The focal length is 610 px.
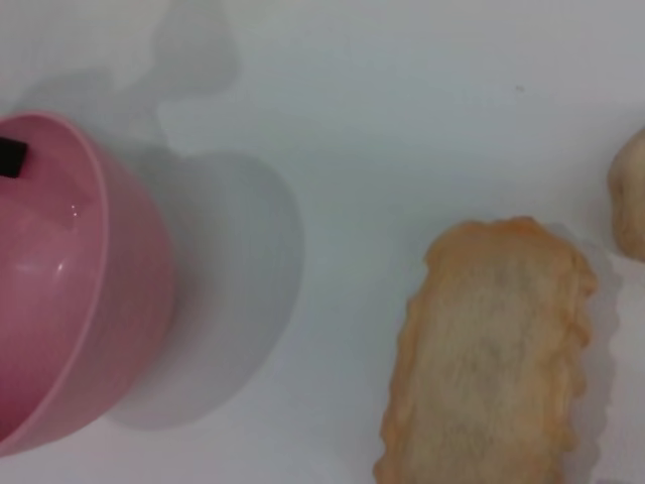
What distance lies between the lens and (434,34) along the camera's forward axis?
0.29 m

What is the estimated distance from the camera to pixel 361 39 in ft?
1.01

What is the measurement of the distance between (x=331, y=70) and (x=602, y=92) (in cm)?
12.9

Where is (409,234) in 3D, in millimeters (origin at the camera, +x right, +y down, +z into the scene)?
(34, -4, 256)

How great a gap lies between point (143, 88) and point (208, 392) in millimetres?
197

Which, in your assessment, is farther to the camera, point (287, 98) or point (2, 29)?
point (2, 29)

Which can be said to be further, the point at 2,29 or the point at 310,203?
the point at 2,29

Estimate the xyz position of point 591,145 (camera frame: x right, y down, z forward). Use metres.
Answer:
(0.101, -0.038, 0.237)

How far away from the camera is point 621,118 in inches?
9.31

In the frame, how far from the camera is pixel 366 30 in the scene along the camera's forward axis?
30.9cm

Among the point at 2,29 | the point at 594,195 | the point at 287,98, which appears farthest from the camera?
the point at 2,29

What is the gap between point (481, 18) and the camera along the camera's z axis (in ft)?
0.92

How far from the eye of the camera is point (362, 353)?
24.6 centimetres

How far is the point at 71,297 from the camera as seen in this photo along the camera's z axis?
1.080ft

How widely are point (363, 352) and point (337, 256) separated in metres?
0.04

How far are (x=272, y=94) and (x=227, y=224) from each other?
2.94 inches

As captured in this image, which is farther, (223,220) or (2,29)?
(2,29)

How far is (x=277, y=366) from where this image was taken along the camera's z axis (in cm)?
26.1

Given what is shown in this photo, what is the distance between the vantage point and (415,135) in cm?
27.3

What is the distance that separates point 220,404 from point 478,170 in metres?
0.15

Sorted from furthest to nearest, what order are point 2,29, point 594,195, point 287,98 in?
point 2,29 > point 287,98 > point 594,195

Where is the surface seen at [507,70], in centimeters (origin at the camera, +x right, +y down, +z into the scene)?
(7.7, -7.5, 26.6)

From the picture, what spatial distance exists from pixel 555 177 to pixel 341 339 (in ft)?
0.35
